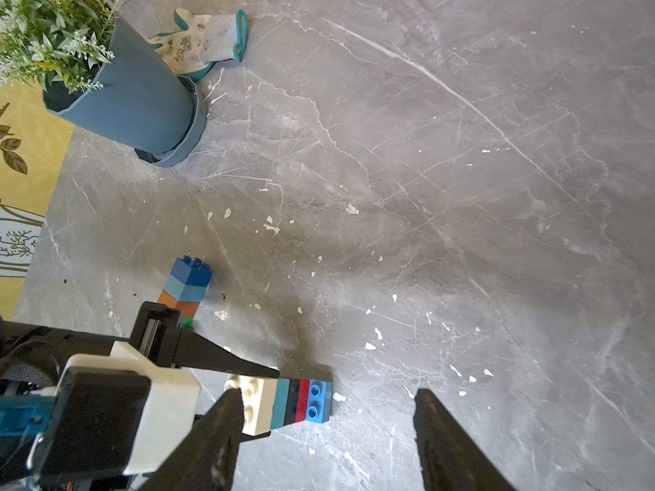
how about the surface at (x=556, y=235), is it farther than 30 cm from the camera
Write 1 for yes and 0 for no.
0
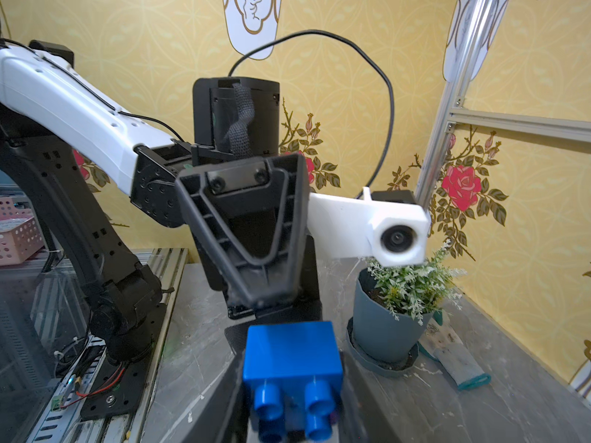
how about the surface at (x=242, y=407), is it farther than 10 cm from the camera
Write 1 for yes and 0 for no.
0
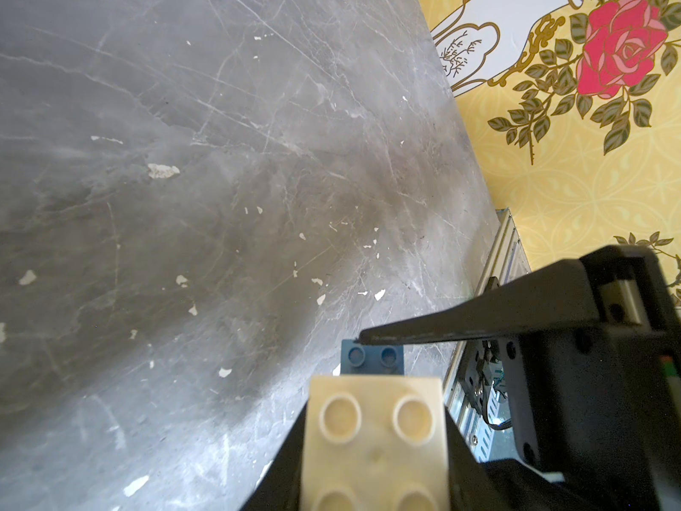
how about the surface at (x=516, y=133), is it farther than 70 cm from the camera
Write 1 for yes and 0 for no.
0
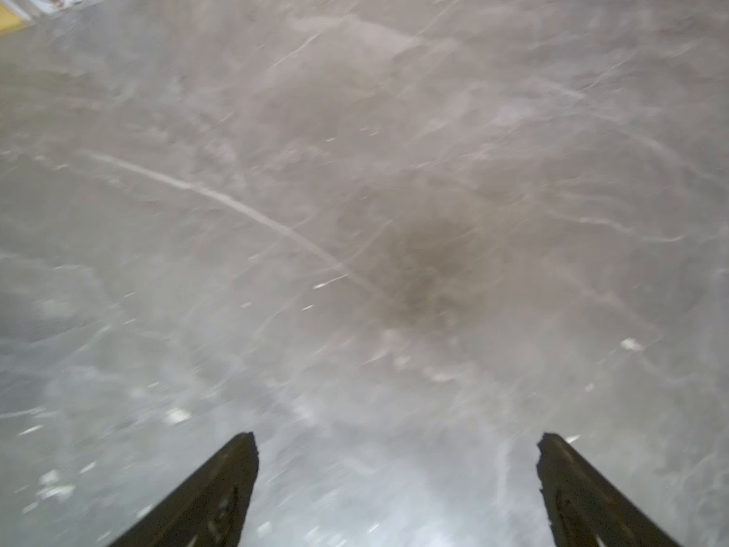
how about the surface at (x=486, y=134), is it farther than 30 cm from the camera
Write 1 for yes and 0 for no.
0
